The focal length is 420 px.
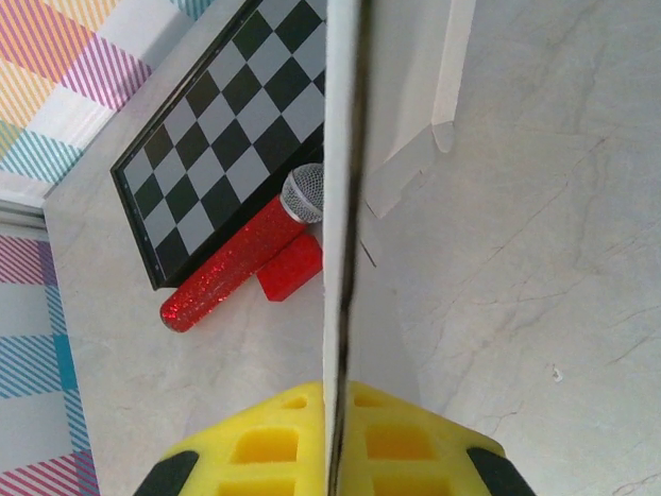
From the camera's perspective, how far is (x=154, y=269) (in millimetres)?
433

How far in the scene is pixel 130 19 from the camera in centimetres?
49.9

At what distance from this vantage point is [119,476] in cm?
47.8

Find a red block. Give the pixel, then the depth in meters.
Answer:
(289, 275), 0.370 meters

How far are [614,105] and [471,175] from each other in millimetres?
101

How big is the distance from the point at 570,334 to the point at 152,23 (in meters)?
0.561

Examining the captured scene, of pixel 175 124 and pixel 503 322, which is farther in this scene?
pixel 175 124

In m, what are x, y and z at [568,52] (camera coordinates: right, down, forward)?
(0.171, -0.141, 0.298)

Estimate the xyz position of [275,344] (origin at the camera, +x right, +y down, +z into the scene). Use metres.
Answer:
(-0.052, 0.091, 0.393)

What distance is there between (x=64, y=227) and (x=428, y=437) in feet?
2.274

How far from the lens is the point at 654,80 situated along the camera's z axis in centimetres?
27.0

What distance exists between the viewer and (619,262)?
26.6cm

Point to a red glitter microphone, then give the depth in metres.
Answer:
[233, 269], 0.386 metres

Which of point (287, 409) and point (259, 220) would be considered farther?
point (259, 220)

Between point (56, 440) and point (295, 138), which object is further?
point (56, 440)

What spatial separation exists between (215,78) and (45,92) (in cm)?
27.1

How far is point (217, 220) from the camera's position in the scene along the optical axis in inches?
15.63

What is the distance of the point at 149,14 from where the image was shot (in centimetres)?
50.2

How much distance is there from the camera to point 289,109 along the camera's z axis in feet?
1.213

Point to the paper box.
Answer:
(341, 171)
